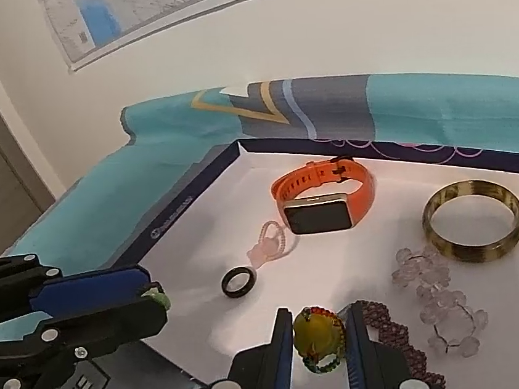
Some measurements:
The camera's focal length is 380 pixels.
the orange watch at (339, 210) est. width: 0.063 metres
